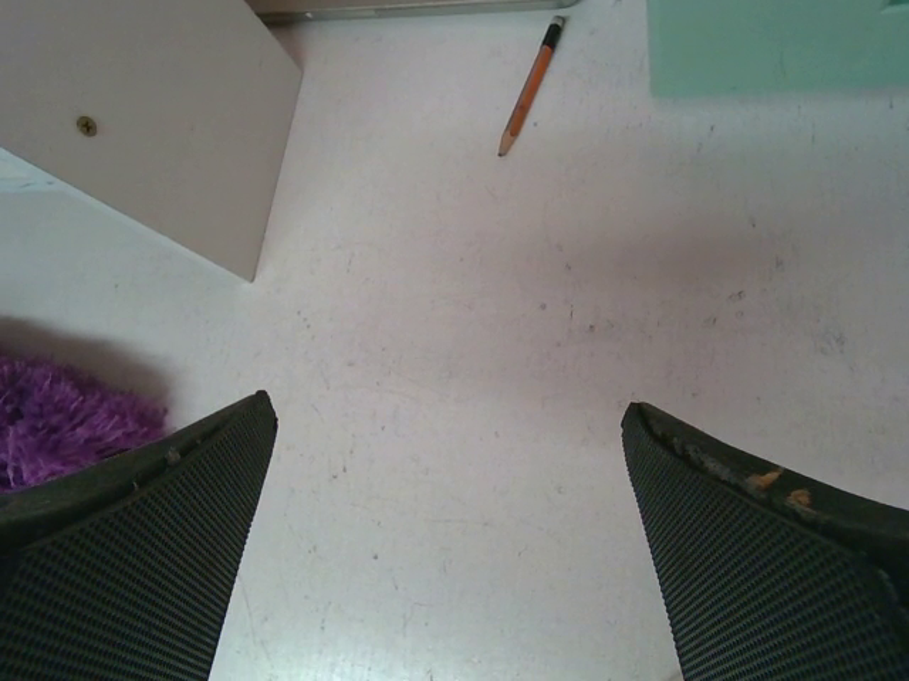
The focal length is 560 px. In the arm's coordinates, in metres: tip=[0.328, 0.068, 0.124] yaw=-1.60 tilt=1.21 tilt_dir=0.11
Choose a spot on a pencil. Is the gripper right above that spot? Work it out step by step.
Pencil: pixel (554, 31)
Going straight down, the gripper lands at: (535, 460)
Gap right in the image: about 0.021 m
Gap up in the image: about 0.224 m
Image right, in the arm's axes = (cos(yaw), sin(yaw)) = (cos(-1.60), sin(-1.60)) = (-0.029, -1.000)
Image up, in the arm's axes = (-sin(yaw), cos(yaw)) = (1.000, -0.029)
Move = gap right * image right + gap up * image up = 0.021 * (-0.029, -1.000) + 0.224 * (1.000, -0.029) = (0.223, -0.027) m
New position = tip + move = (0.328, 0.068) + (0.223, -0.027) = (0.551, 0.041) m
Length of the move = sqrt(0.223^2 + (-0.027)^2) = 0.225 m
Lined up (within 0.02 m)? 0.225 >= 0.02, so no
